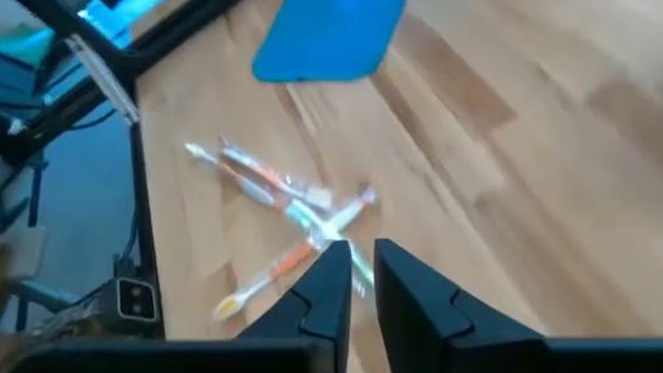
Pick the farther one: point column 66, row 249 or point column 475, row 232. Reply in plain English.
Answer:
Point column 66, row 249, I'd say.
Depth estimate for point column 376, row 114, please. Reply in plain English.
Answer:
Depth: 414 millimetres.
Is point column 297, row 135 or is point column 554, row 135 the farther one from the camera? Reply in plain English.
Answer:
Looks like point column 297, row 135.
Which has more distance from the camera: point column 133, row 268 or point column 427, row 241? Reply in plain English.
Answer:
It's point column 133, row 268.
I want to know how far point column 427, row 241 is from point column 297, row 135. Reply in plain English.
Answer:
Roughly 195 millimetres in a straight line.
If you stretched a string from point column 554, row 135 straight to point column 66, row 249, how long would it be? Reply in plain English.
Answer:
Best guess: 2068 millimetres.
